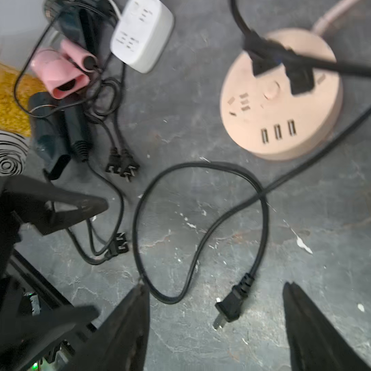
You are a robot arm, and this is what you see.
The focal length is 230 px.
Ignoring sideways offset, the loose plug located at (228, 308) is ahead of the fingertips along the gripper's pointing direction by 6.8 cm.
